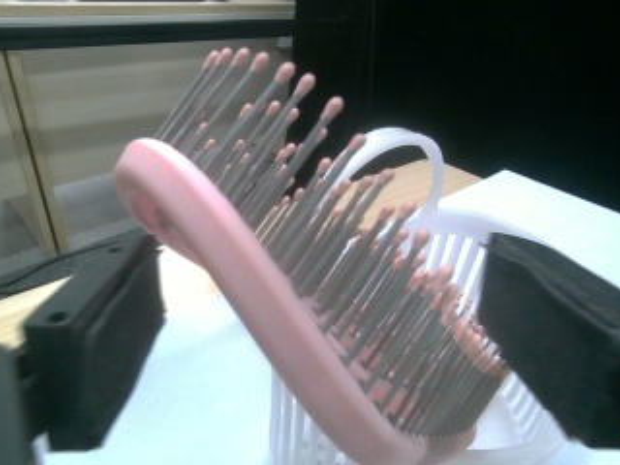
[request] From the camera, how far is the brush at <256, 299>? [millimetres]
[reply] Around 74 mm.
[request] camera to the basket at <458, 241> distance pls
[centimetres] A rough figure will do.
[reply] Around 21 cm.
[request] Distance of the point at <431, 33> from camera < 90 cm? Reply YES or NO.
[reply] NO.
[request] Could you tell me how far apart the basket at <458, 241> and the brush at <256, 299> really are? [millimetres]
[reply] Around 163 mm.
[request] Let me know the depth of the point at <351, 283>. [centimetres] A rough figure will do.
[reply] Around 9 cm.
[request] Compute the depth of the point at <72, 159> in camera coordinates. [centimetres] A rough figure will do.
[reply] Around 121 cm.
